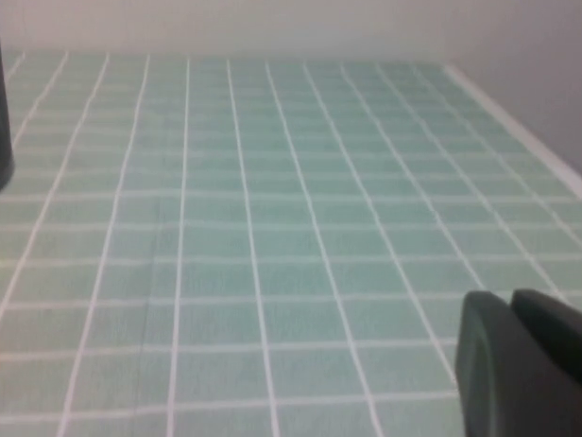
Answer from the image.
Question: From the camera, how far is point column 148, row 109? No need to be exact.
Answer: About 0.56 metres.

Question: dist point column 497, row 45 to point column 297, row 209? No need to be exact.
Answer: About 0.43 metres.

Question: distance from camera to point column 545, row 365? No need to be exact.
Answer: About 0.08 metres.

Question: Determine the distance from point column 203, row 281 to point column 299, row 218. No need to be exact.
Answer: About 0.10 metres.

